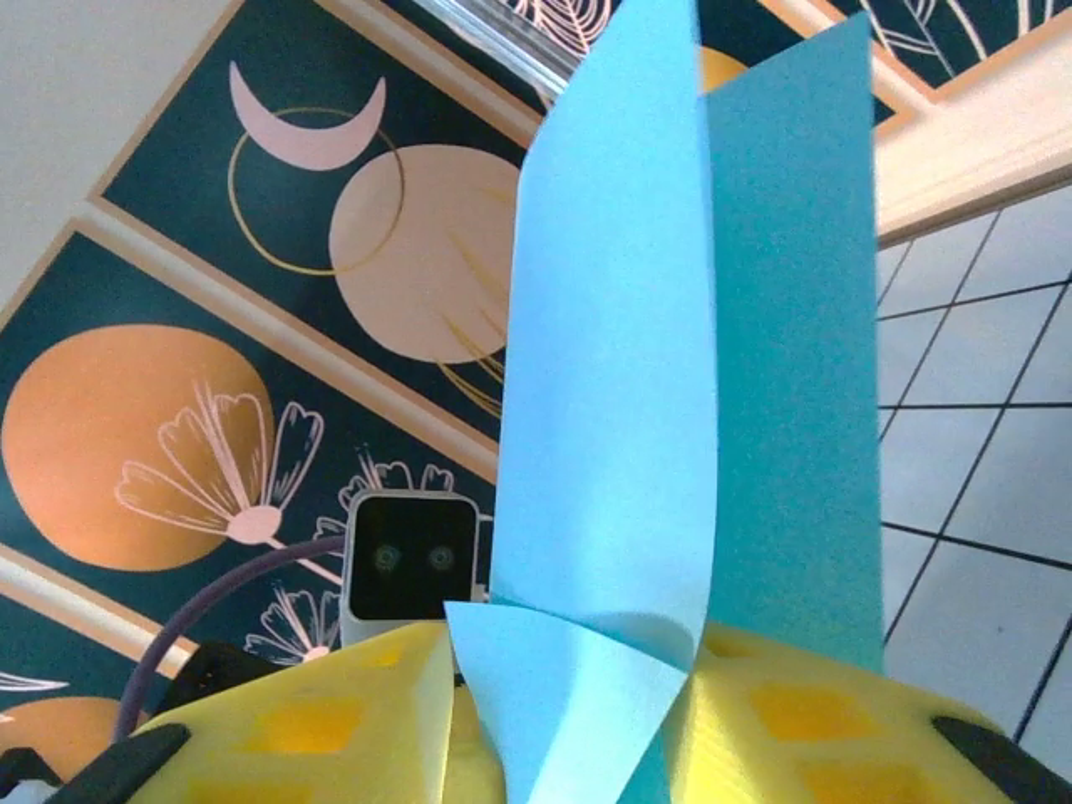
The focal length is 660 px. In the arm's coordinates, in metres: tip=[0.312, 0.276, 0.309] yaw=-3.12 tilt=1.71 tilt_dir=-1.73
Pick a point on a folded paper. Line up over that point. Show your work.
Folded paper: at (670, 335)
Going straight down, the gripper lands at: (550, 653)
Offset right in the image: about 0.045 m
Offset up in the image: about -0.001 m
Image right, in the arm's axes = (cos(yaw), sin(yaw)) = (cos(-3.12), sin(-3.12)) = (-1.000, -0.022)
Image up, in the arm's axes = (-sin(yaw), cos(yaw)) = (0.022, -1.000)
Move = offset right * image right + offset up * image up = 0.045 * (-1.000, -0.022) + (-0.001) * (0.022, -1.000) = (-0.045, 0.000) m
Goal = tip + move = (0.312, 0.276) + (-0.045, 0.000) = (0.267, 0.276) m
Distance to move = sqrt((-0.045)^2 + 0.000^2) = 0.045 m
Already lined up (within 0.02 m)? 0.045 >= 0.02, so no
